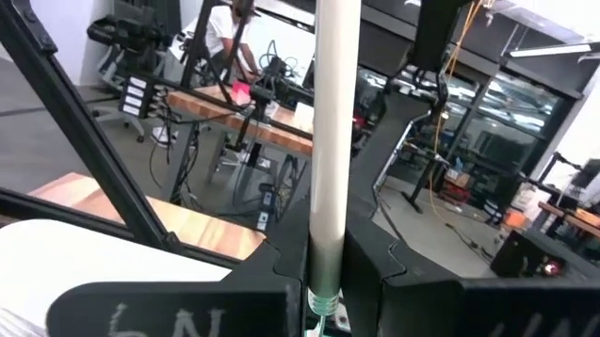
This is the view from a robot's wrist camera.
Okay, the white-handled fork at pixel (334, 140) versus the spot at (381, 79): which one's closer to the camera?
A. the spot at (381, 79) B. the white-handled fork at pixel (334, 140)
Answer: B.
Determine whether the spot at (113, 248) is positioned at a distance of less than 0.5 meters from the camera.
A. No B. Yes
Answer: B.
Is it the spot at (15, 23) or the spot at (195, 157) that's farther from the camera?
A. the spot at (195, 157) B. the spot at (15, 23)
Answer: A.
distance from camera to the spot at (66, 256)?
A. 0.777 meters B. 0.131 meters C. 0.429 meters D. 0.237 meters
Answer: D.
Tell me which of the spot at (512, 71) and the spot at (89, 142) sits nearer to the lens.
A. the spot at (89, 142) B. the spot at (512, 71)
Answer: A.
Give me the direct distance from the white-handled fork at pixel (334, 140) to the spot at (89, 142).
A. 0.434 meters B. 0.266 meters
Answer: B.
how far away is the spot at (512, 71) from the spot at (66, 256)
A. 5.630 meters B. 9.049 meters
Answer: A.
